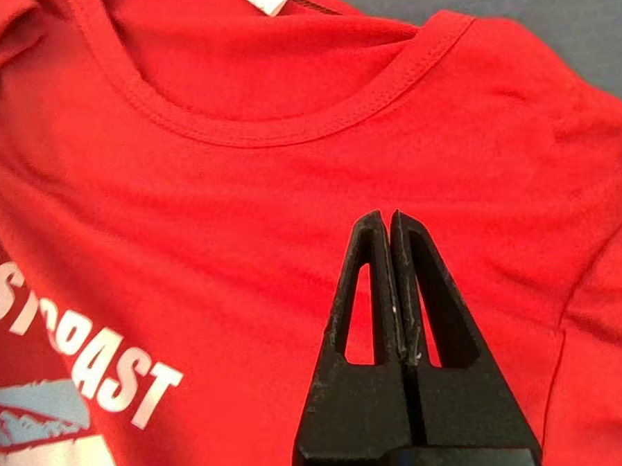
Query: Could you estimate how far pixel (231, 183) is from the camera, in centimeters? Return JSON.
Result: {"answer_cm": 21.5}
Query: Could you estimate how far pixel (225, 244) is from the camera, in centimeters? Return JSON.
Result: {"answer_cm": 21.1}
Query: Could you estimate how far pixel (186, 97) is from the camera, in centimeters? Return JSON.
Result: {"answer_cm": 22.8}
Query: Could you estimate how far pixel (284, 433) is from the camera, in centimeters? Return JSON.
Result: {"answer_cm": 19.6}
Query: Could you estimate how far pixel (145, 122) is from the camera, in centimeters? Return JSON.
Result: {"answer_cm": 22.4}
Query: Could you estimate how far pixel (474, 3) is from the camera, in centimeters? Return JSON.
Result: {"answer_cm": 20.4}
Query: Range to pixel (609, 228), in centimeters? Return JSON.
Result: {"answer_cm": 17.7}
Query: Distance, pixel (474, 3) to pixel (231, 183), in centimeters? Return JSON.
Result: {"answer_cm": 14.3}
